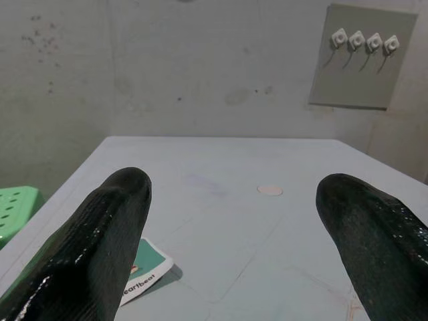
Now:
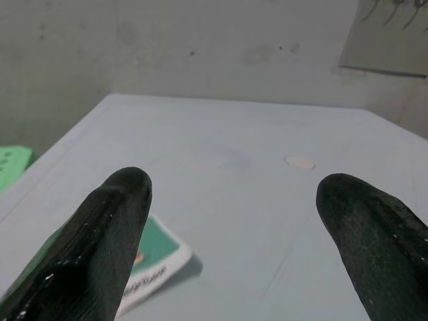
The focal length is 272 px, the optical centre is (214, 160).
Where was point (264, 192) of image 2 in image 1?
[236, 217]
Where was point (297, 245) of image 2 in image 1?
[256, 255]
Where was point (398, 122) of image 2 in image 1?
[367, 149]
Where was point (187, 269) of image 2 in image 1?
[170, 275]
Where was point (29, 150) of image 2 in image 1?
[36, 190]
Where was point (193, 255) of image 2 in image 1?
[174, 265]
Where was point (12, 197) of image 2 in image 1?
[34, 229]
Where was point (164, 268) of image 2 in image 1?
[153, 275]
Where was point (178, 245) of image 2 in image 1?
[163, 259]
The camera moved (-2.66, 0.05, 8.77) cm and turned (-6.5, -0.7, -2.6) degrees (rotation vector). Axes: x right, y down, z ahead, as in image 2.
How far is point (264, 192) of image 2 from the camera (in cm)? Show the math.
Match in image 1: (236, 217)
Lens distortion: small
With the camera's turn undone = (236, 217) rotated by (6.5, 0.7, 2.6) degrees = (237, 186)
Parallax in x = 237 - 264 = -27 px
Pixels from centre = 237 - 214 = 23 px
Depth = (focal length · move right - pixels from centre · move ahead) / parallax = (272 · (-2.66) - 23 · 8.77) / (-27) = (-723.52 - 201.71) / (-27) = -925.23 / (-27) = 34.3 cm
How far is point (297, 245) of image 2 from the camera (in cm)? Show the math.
Match in image 1: (256, 255)
Lens distortion: small
With the camera's turn undone = (256, 255) rotated by (6.5, 0.7, 2.6) degrees = (254, 224)
Parallax in x = 254 - 297 = -43 px
Pixels from centre = 254 - 214 = 40 px
Depth = (focal length · move right - pixels from centre · move ahead) / parallax = (272 · (-2.66) - 40 · 8.77) / (-43) = (-723.52 - 350.8) / (-43) = -1074.32 / (-43) = 25.0 cm
